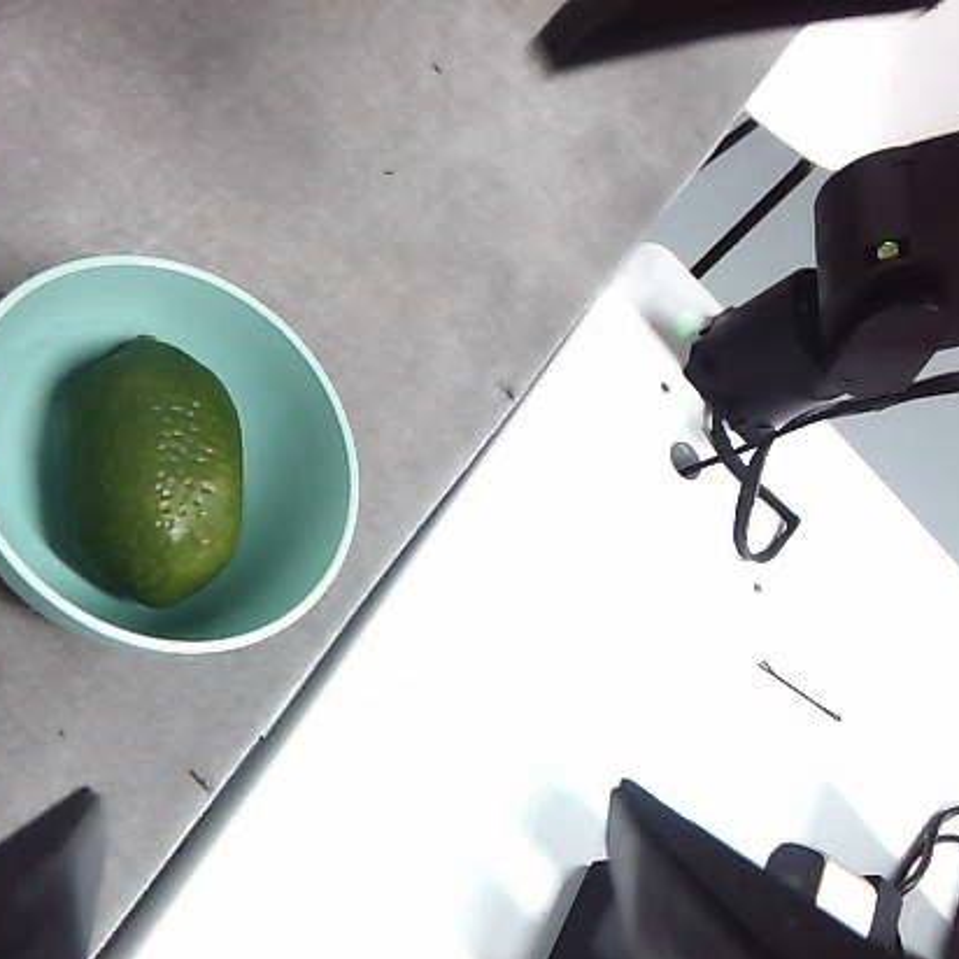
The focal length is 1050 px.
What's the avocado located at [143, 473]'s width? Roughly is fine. To fit around the avocado located at [143, 473], the fingers should spread 5 centimeters.
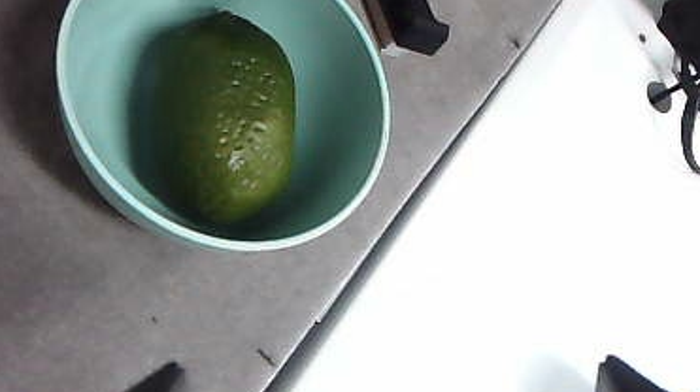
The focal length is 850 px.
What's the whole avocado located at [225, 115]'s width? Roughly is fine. To fit around the whole avocado located at [225, 115], the fingers should spread 5 centimeters.
